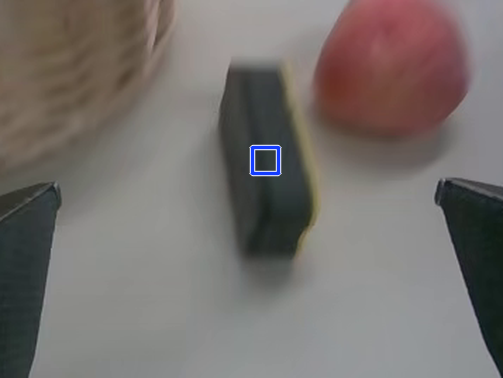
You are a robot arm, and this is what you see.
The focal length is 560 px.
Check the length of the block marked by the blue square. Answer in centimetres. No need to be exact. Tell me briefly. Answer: Best guess, 7 cm.
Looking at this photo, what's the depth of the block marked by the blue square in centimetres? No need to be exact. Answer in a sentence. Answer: I'd say 19 cm.
